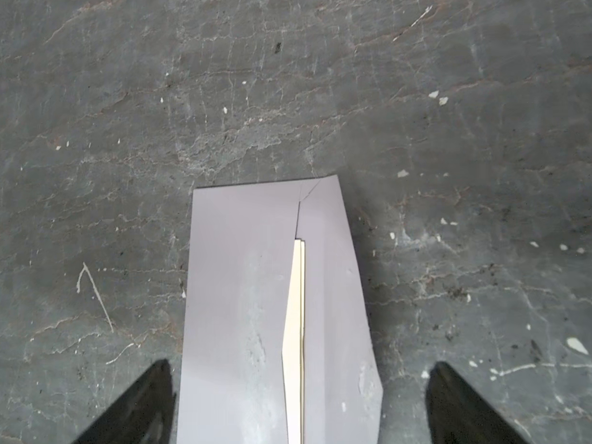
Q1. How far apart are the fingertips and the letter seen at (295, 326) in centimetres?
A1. 12.9 centimetres

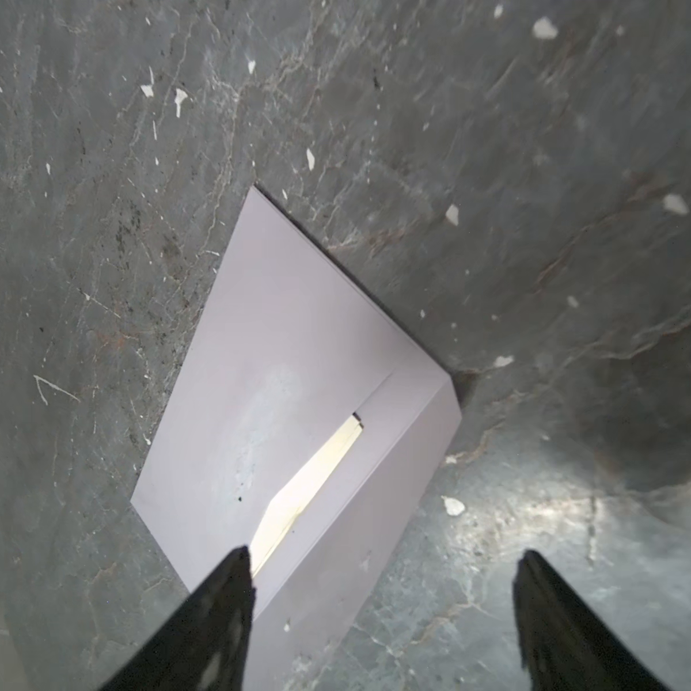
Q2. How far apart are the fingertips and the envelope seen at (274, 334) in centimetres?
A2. 10.5 centimetres

